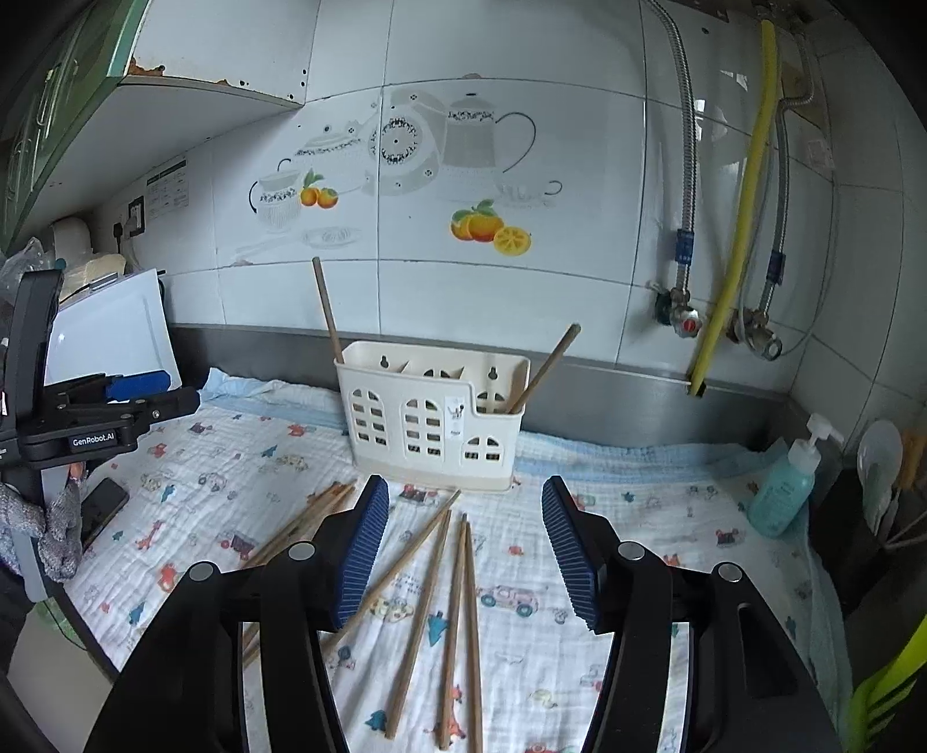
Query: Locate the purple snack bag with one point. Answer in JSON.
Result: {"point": null}
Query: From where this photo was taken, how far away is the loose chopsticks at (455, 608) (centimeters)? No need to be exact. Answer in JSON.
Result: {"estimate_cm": 26}
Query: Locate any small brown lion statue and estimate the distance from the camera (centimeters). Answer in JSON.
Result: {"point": null, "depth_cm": null}
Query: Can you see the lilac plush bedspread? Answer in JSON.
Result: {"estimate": false}
